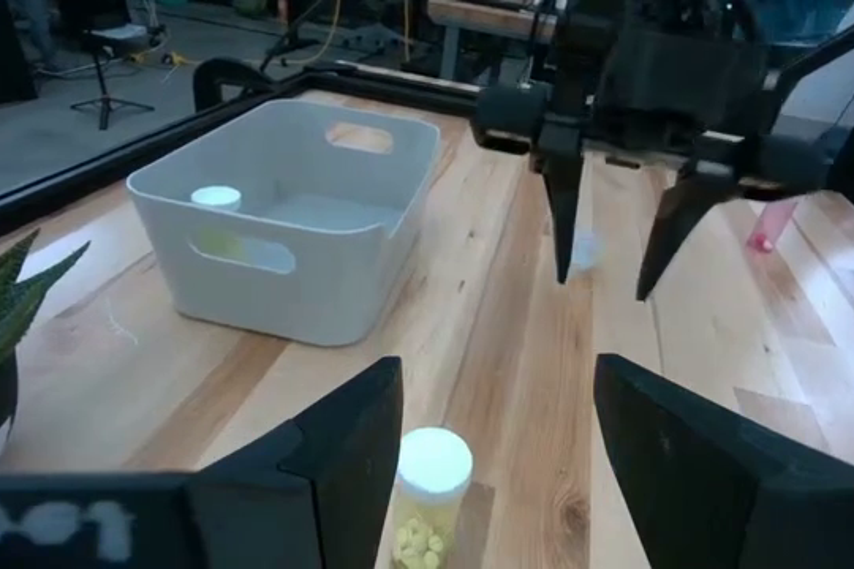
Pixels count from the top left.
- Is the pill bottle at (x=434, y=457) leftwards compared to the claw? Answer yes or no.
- yes
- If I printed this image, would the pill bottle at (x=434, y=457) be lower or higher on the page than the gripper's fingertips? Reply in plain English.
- The pill bottle at (x=434, y=457) is lower in the image.
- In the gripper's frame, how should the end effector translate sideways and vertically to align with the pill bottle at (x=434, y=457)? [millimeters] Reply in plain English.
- The alignment correction needed for the pill bottle at (x=434, y=457) in the gripper's own frame is 19 mm left and 63 mm down.
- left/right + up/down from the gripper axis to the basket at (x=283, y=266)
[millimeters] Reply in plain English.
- To line the gripper up with the basket at (x=283, y=266) in its own frame, it should move 105 mm left and 27 mm down.
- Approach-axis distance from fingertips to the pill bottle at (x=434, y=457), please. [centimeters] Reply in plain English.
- Along the gripper's pointing direction, the pill bottle at (x=434, y=457) lies ahead of the fingertips by 5.5 cm.
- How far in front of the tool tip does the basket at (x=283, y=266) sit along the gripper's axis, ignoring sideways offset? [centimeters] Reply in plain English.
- Along the gripper's pointing direction, the basket at (x=283, y=266) lies ahead of the fingertips by 16.8 cm.
